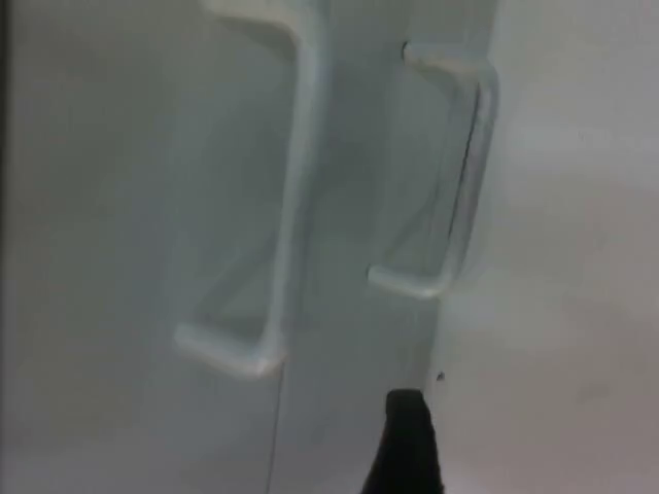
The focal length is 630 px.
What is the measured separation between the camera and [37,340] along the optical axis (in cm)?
11.1

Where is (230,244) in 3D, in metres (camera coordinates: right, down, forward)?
(-0.023, -0.003, 0.140)

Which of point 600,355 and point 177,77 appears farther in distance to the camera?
point 600,355

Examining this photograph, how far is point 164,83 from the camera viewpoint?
11.7cm

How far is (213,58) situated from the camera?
0.405ft

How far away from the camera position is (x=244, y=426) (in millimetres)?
161

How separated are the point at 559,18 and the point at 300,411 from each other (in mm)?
153

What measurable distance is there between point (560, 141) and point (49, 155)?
16.7 centimetres

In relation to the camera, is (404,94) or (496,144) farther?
(496,144)

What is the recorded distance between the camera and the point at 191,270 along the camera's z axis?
13.3cm

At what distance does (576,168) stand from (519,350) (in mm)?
67

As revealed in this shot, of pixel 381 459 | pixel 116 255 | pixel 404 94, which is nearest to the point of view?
pixel 381 459

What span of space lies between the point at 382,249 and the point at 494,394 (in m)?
0.080

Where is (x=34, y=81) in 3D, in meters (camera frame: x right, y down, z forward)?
(-0.046, -0.027, 0.099)

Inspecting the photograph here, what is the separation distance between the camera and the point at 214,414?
5.94 inches

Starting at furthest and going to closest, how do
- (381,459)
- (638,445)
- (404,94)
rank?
(638,445) → (404,94) → (381,459)

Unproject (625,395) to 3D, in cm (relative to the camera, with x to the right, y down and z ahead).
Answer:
(9.6, 4.5, 21.0)

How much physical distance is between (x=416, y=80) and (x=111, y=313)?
0.117 meters

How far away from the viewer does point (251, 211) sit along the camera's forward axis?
142 mm

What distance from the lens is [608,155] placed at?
206mm

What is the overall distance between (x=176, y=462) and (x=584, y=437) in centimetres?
14.4

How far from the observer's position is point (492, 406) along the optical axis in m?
0.238

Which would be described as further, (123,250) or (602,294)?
(602,294)
